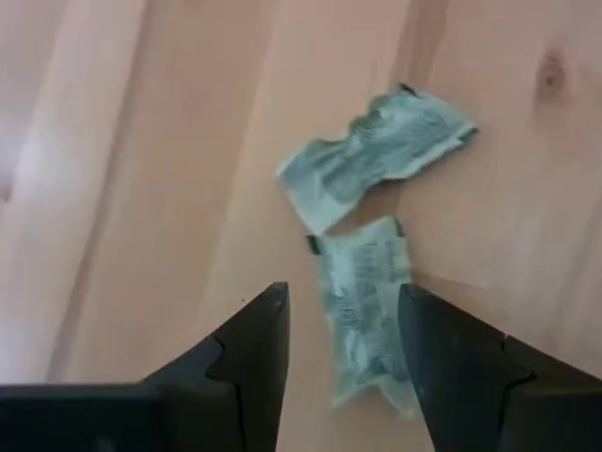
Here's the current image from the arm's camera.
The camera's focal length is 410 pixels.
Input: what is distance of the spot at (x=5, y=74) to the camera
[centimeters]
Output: Approximately 16.4cm.
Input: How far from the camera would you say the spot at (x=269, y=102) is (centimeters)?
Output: The depth is 14.0cm.
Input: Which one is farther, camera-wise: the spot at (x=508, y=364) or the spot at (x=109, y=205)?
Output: the spot at (x=109, y=205)
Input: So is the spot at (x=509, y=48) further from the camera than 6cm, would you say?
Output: yes
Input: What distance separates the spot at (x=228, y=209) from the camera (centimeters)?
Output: It's 13.8cm away.
